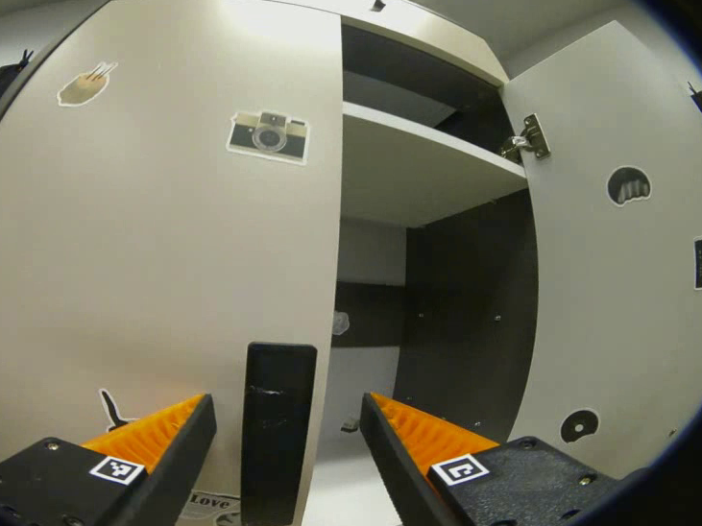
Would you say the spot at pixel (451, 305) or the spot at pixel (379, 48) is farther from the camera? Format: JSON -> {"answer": "spot at pixel (451, 305)"}
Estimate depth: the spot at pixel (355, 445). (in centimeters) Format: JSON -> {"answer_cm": 43.6}
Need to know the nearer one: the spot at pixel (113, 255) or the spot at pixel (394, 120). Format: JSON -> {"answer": "spot at pixel (113, 255)"}
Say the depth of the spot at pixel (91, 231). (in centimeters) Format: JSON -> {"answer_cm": 12.1}
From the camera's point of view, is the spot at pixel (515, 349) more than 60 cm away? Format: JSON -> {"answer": false}
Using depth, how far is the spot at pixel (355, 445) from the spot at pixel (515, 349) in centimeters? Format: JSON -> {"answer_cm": 32.2}
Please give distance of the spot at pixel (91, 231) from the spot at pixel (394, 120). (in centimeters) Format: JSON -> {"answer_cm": 23.8}
